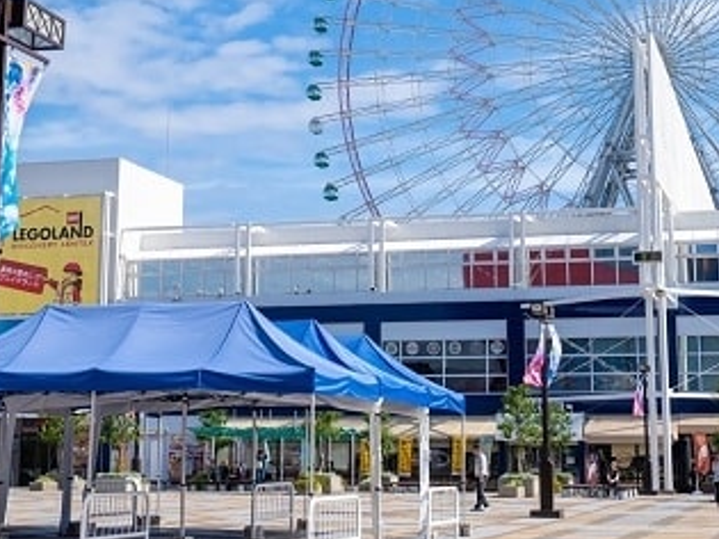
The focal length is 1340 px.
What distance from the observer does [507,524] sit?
27.2 metres

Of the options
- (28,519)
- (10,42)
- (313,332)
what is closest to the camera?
(10,42)

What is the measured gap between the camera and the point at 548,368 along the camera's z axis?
110ft

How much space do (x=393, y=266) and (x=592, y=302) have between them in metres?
10.3

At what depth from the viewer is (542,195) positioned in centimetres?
5044

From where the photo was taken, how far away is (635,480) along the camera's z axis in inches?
1962

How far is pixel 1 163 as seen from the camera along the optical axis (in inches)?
425

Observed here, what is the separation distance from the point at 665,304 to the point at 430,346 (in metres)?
14.5

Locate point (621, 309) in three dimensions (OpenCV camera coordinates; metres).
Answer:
(11.35, 1.72, 57.93)

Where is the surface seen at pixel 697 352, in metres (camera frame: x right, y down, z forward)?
(14.36, 3.53, 56.95)

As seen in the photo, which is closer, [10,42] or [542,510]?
[10,42]

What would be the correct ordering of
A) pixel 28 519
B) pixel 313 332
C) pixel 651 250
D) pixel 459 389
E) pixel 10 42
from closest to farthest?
pixel 10 42, pixel 313 332, pixel 28 519, pixel 651 250, pixel 459 389

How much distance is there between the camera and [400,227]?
64638 millimetres

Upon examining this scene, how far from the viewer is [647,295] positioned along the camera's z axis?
157 ft

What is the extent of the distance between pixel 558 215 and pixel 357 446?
45.5ft

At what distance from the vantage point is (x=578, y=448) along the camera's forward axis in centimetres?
5786

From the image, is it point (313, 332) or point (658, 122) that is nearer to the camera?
point (313, 332)

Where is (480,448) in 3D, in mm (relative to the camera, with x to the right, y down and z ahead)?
(4933, 7274, 54927)

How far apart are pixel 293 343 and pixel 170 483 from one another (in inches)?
1665

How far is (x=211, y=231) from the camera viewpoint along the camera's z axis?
68.0 metres

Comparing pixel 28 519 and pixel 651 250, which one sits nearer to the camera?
pixel 28 519

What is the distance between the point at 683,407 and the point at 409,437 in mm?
11586

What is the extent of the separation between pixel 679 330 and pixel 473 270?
1004 centimetres
